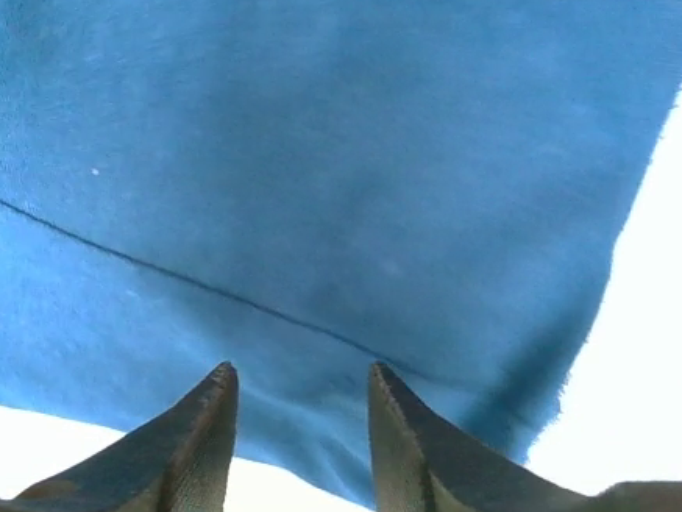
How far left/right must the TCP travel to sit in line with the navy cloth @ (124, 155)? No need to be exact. left by 4 centimeters
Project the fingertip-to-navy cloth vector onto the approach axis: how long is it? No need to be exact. about 3 centimeters
